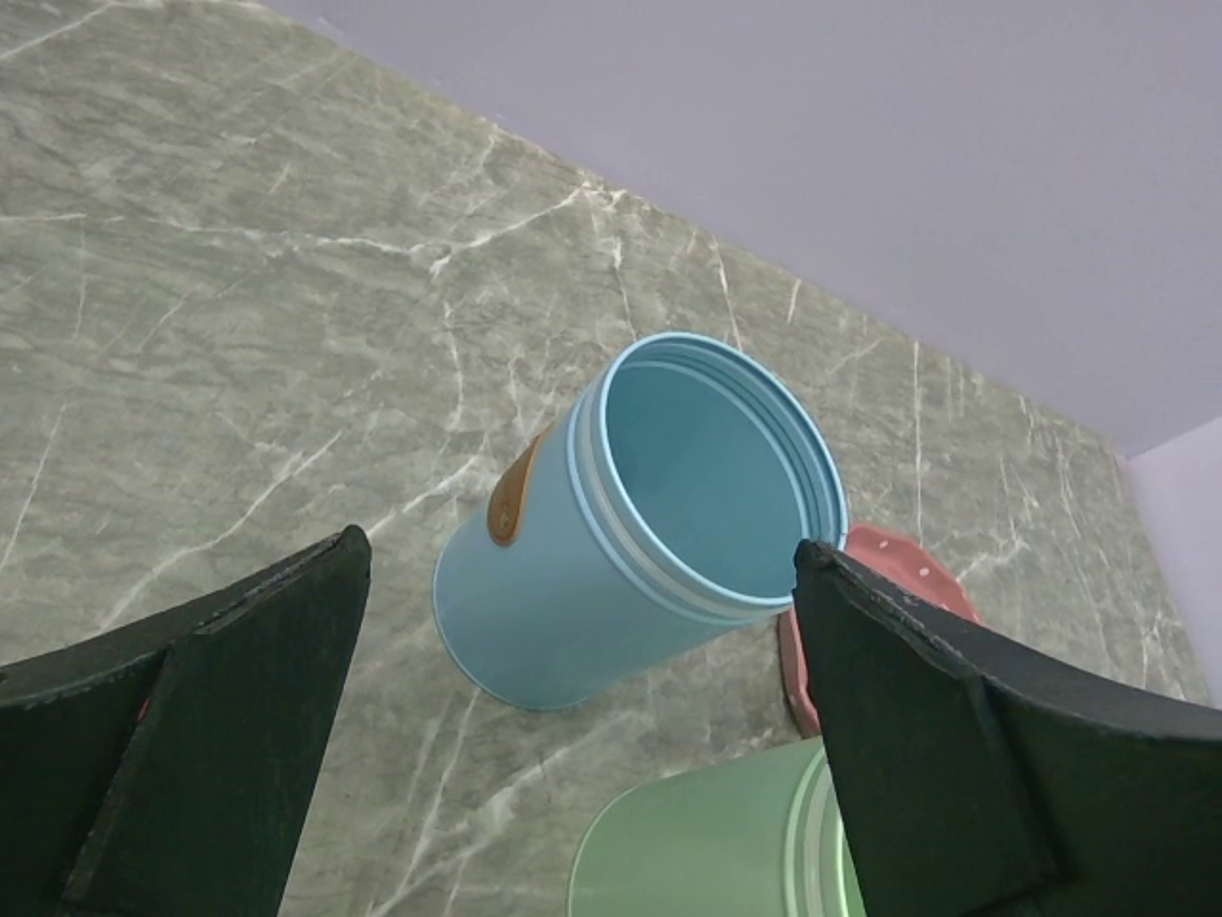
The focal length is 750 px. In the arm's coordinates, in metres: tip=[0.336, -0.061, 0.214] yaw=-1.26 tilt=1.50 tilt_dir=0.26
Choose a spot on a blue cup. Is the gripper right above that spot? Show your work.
Blue cup: at (638, 535)
Spot straight below the gripper: (328, 755)
Gap right in the image ~ 0.047 m
Gap up in the image ~ 0.041 m
Image right, in the arm's axes = (cos(yaw), sin(yaw)) = (cos(-1.26), sin(-1.26)) = (0.306, -0.952)
Image up, in the arm's axes = (-sin(yaw), cos(yaw)) = (0.952, 0.306)
Move = gap right * image right + gap up * image up = 0.047 * (0.306, -0.952) + 0.041 * (0.952, 0.306) = (0.053, -0.032) m
New position = tip + move = (0.336, -0.061) + (0.053, -0.032) = (0.389, -0.093) m
Length of the move = sqrt(0.053**2 + (-0.032)**2) = 0.062 m
Lined up (within 0.02 m)? 0.062 >= 0.02, so no
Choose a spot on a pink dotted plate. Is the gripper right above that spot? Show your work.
Pink dotted plate: at (892, 554)
Spot straight below the gripper: (328, 755)
Gap right in the image ~ 0.338 m
Gap up in the image ~ 0.171 m
Image right, in the arm's axes = (cos(yaw), sin(yaw)) = (cos(-1.26), sin(-1.26)) = (0.306, -0.952)
Image up, in the arm's axes = (-sin(yaw), cos(yaw)) = (0.952, 0.306)
Move = gap right * image right + gap up * image up = 0.338 * (0.306, -0.952) + 0.171 * (0.952, 0.306) = (0.266, -0.269) m
New position = tip + move = (0.336, -0.061) + (0.266, -0.269) = (0.602, -0.330) m
Length of the move = sqrt(0.266**2 + (-0.269)**2) = 0.378 m
Lined up (within 0.02 m)? 0.378 >= 0.02, so no
